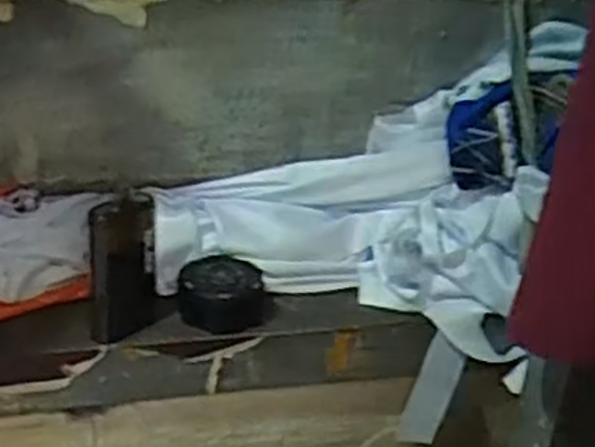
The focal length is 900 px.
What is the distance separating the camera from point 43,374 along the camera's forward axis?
0.553 meters

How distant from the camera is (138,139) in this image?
0.595 meters

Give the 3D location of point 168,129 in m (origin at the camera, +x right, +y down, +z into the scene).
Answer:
(-0.086, -0.063, 0.596)

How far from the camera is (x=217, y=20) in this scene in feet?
1.831

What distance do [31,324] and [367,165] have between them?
25.2 centimetres

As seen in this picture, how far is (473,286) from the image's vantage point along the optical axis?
625 millimetres

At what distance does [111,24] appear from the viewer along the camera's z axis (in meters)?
0.539

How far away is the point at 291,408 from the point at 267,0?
0.277 metres

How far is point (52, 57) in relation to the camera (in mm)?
543

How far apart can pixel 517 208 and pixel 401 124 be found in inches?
3.92

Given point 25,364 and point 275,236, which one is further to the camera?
point 275,236

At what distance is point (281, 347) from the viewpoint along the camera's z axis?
0.592m

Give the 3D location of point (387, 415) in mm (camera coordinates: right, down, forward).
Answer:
(64, 139, 658)

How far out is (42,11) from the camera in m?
0.524

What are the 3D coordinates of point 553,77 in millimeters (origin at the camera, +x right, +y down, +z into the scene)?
(165, -95, 598)

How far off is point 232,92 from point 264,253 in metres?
0.112

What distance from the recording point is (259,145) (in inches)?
24.67

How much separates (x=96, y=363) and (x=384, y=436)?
8.95 inches

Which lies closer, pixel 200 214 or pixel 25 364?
pixel 25 364

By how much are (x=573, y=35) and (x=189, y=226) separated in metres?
0.289
